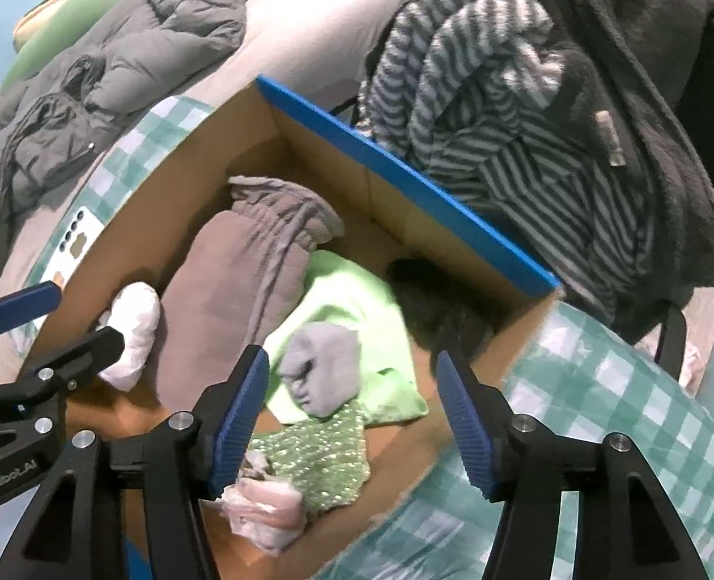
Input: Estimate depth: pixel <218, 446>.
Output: It's 0.074 m away.
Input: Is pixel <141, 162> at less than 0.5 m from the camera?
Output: yes
